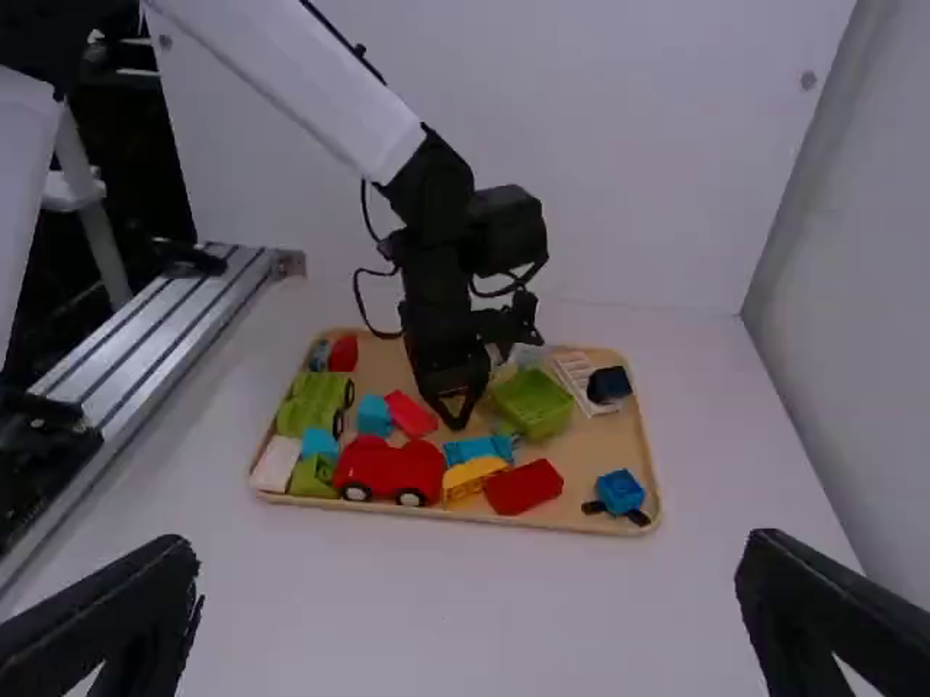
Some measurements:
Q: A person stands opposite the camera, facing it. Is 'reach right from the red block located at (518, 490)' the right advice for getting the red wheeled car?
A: yes
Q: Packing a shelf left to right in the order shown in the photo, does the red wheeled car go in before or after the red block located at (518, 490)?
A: before
